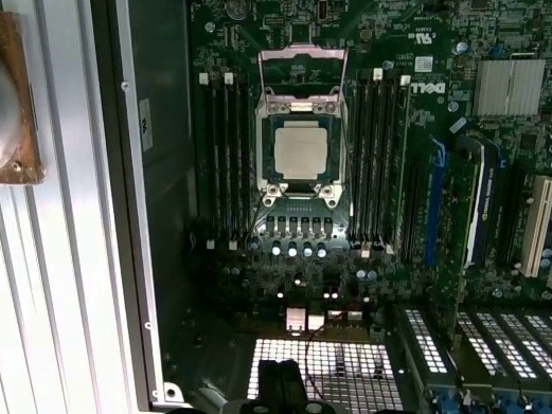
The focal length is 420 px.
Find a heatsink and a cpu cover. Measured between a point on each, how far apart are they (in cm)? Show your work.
Heatsink: pixel (510, 86), depth ≈ 31.6 cm
Cpu cover: pixel (303, 71), depth ≈ 33.8 cm
Difference across the image ≈ 15.6 cm
Depth difference = 33.8 − 31.6 = 2.2 cm
Distance = √(difference across the image² + depth difference²) = √(15.6² + 2.2²) = 15.8 cm
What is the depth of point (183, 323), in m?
0.34
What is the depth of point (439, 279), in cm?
34.1
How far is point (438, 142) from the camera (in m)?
0.33
